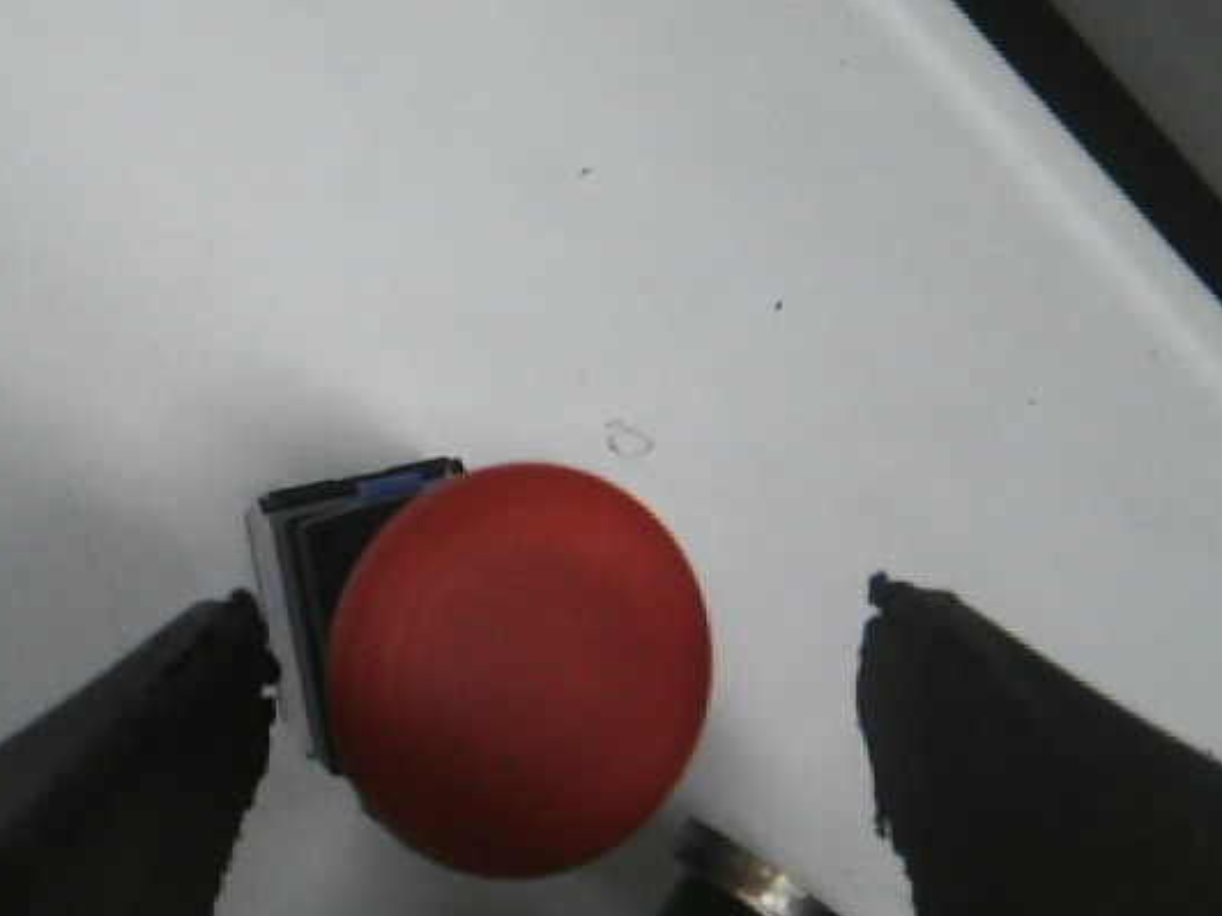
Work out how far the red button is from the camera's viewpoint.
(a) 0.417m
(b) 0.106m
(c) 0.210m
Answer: (b) 0.106m
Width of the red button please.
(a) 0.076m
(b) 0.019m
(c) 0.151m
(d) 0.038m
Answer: (d) 0.038m
